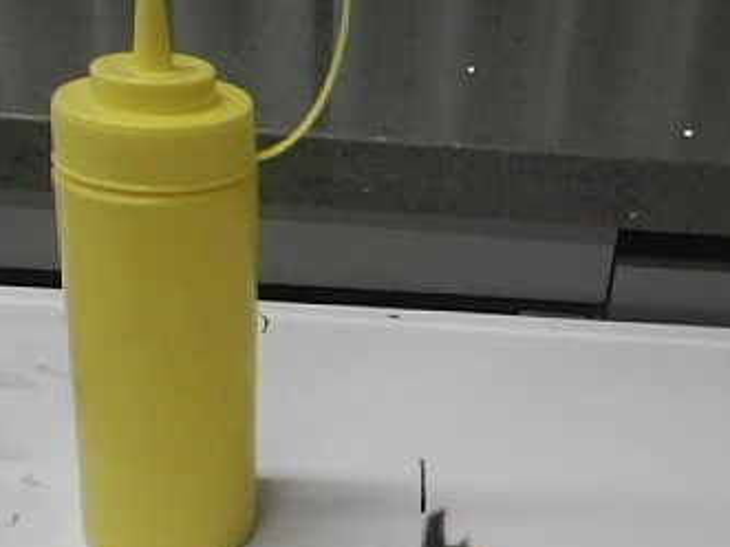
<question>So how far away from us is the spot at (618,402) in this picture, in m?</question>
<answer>0.510</answer>
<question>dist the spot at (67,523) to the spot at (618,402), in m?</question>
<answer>0.256</answer>
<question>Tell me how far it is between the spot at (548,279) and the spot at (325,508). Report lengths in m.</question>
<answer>0.218</answer>
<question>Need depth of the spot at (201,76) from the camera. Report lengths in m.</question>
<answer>0.331</answer>
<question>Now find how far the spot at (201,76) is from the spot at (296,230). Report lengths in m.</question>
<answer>0.249</answer>
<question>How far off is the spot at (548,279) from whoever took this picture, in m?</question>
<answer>0.586</answer>
